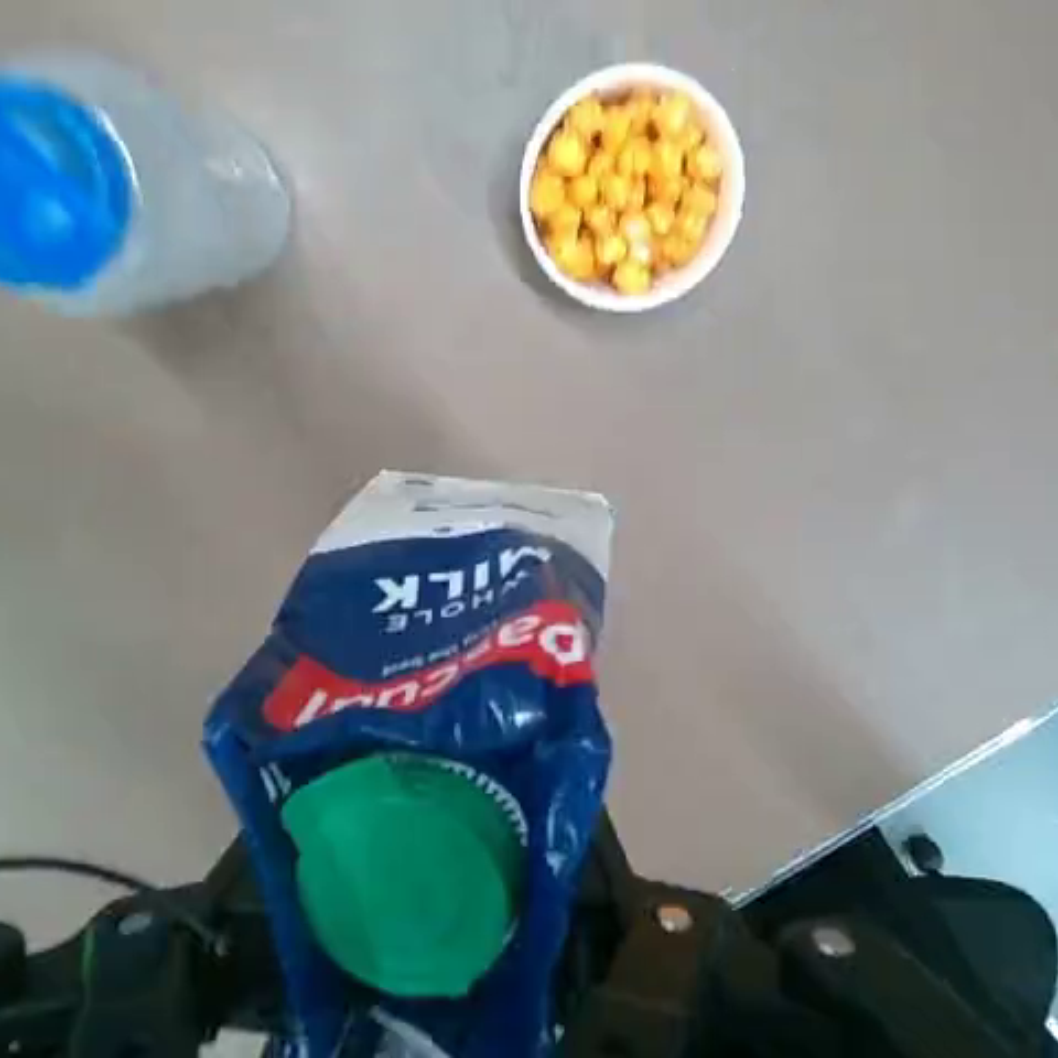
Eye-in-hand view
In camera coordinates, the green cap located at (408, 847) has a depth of 9.7 centimetres.
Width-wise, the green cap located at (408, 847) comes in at 2.6 centimetres.
